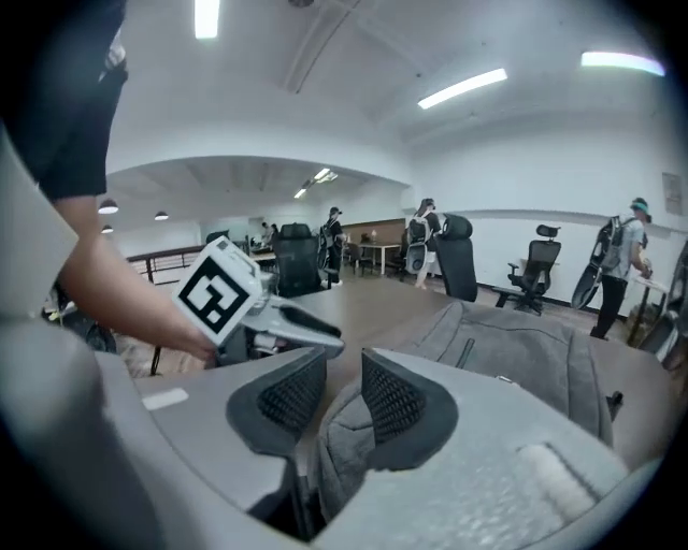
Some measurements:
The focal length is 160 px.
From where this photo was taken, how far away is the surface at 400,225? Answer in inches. 153.9 in.
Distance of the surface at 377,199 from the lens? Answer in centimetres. 435.0 cm.
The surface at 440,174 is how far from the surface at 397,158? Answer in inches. 37.8 in.
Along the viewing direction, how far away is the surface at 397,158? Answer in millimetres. 2949 mm.
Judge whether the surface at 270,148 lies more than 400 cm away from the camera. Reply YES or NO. NO.
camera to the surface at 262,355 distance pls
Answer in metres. 0.162 m.
